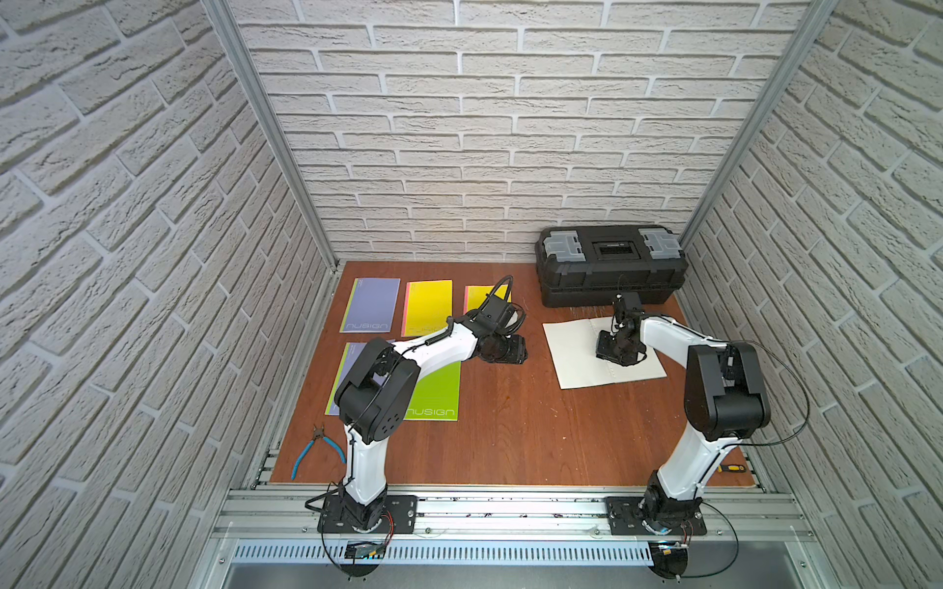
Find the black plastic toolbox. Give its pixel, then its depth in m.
(587, 265), 0.990 m
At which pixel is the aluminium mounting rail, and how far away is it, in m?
(733, 515), 0.772 m
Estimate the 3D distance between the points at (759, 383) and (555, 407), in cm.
48.0
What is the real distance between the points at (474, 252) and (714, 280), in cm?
74.3
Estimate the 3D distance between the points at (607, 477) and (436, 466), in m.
0.394
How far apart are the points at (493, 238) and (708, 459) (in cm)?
84.7
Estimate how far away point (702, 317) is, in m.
1.104
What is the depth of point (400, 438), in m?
0.859
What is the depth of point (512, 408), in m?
0.912
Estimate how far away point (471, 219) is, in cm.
113.7
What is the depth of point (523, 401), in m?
0.924
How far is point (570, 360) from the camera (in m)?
0.987
